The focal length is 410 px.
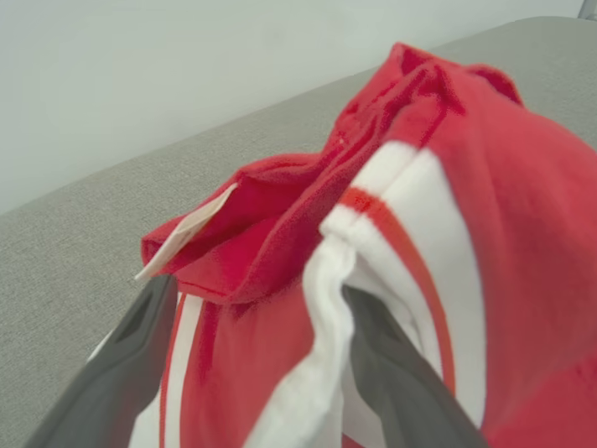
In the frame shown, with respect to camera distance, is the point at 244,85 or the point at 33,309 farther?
the point at 244,85

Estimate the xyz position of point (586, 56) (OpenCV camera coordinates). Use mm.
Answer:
(324, -188, 487)

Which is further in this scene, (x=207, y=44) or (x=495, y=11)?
(x=495, y=11)

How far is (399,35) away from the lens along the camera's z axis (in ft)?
1.79

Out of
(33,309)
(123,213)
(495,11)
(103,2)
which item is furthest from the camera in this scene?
(495,11)

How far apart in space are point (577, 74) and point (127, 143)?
46.0 cm

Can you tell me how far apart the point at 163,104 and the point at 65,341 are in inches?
11.26

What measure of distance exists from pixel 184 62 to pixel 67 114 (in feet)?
0.39

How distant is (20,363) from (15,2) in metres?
0.27

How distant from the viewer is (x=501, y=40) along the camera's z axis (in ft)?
1.73

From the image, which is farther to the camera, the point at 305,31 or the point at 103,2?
the point at 305,31

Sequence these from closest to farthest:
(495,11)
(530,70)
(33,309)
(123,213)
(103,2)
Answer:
(33,309)
(123,213)
(103,2)
(530,70)
(495,11)

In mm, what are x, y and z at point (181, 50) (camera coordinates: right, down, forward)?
(-109, -160, 393)

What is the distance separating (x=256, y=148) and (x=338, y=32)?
251 millimetres

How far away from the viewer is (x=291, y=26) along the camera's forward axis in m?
0.45

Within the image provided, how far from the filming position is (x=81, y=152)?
0.38 metres

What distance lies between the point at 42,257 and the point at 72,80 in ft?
0.64

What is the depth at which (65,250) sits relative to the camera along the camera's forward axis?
225 mm

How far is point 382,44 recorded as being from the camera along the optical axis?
535 mm

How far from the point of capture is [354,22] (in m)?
0.50

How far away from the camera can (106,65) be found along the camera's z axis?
1.180 ft

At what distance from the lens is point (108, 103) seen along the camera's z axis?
375 millimetres

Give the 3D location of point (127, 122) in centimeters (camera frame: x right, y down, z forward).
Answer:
(-16.3, -9.7, 39.3)
